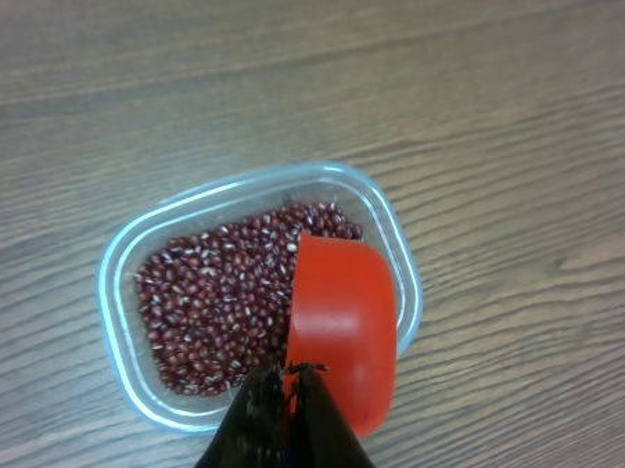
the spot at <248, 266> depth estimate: 10.5 in
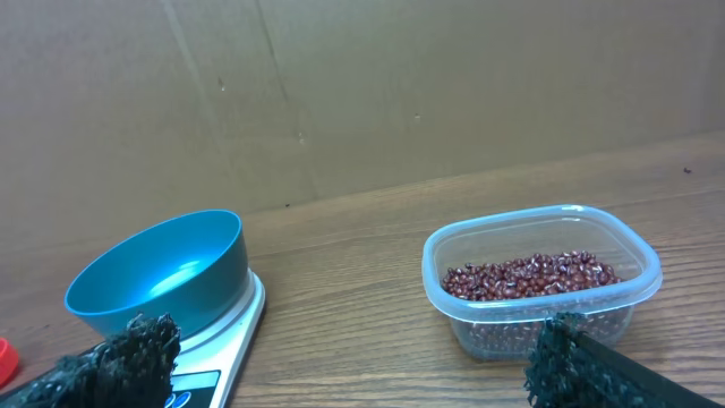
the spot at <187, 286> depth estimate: 12.0 in
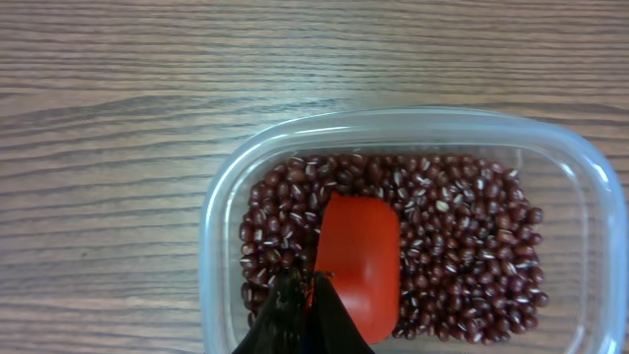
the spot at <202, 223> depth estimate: 7.2 in
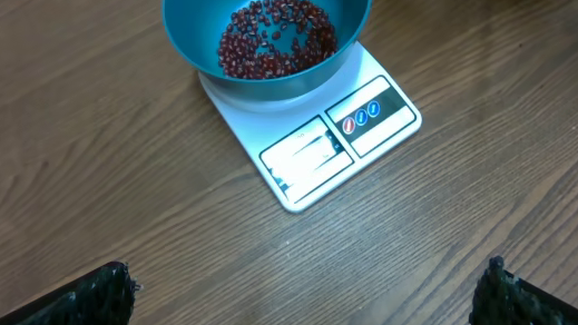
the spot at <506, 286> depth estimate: 3.2 in
